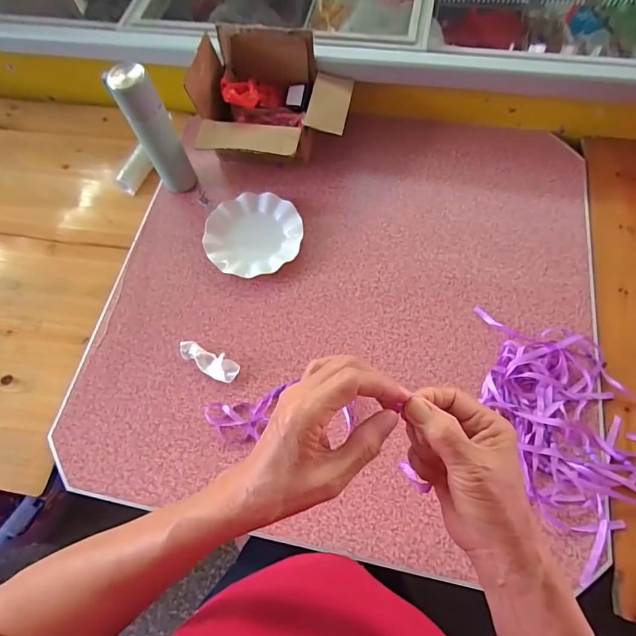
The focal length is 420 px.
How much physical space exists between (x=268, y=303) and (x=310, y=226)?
0.173m

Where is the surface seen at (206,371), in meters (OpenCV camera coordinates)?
(-0.186, 0.090, 0.698)

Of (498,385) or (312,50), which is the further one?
(312,50)

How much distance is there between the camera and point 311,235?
2.589 ft

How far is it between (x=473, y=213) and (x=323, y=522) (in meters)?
0.598

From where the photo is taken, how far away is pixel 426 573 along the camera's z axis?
0.564m

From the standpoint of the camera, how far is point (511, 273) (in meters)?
0.736

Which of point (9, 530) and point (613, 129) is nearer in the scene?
point (613, 129)

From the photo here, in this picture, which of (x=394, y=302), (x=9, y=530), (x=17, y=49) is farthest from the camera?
(x=9, y=530)

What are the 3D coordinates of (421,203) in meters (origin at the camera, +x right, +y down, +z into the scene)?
(0.200, -0.220, 0.807)

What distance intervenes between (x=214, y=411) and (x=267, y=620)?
0.399 meters

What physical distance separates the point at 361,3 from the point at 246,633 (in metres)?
1.191

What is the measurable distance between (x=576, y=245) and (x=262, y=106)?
0.641 metres

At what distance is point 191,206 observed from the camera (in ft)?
2.734

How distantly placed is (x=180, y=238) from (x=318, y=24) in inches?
27.22

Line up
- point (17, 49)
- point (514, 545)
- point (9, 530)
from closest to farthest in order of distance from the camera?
point (514, 545) → point (17, 49) → point (9, 530)

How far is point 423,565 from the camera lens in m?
0.568

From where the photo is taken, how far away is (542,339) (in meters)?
0.683

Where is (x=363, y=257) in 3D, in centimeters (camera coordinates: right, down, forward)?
(8.3, -11.1, 76.7)

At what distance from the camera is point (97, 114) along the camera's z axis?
964mm

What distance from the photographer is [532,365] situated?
647mm

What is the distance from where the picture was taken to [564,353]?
646mm
